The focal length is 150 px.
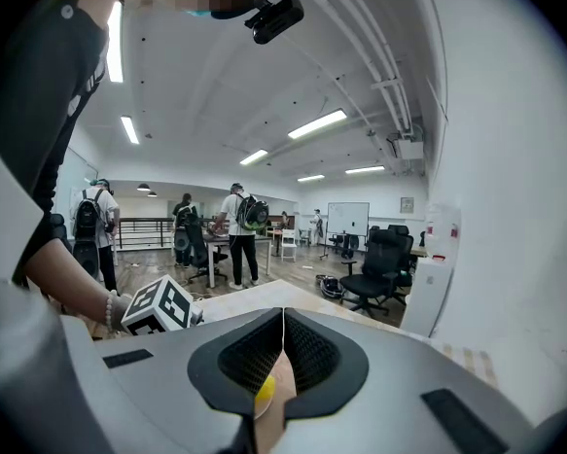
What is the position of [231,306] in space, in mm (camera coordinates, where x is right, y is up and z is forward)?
(-193, -292, 483)

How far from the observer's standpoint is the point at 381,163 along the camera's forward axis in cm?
410.6

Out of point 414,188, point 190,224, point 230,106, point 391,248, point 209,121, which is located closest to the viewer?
point 391,248

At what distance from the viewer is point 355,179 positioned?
5169 mm

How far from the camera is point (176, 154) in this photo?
12.744 ft

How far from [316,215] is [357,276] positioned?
162.71 inches

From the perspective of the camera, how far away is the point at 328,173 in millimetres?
5395

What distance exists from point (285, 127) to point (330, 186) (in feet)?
10.186

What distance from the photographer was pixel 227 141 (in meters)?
4.056

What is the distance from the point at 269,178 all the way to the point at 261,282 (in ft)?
13.531

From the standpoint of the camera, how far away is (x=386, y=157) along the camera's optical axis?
3.627m

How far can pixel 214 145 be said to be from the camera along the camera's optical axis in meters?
4.250

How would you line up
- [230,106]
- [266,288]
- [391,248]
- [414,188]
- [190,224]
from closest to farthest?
[266,288] < [391,248] < [190,224] < [230,106] < [414,188]

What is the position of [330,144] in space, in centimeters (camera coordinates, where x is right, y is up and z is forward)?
(129.4, 235.0, 372.4)

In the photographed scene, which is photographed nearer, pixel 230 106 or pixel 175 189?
pixel 230 106

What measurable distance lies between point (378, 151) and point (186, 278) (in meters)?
5.588

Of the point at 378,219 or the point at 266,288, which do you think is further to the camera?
the point at 378,219

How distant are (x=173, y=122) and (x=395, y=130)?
5.471 metres

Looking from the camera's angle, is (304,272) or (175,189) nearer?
(304,272)

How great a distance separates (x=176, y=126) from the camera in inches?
122.32

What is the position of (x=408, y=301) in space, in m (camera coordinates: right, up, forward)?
(1.046, -0.622, 0.896)

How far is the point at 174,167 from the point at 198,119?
181.3cm

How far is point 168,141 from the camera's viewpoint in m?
3.684
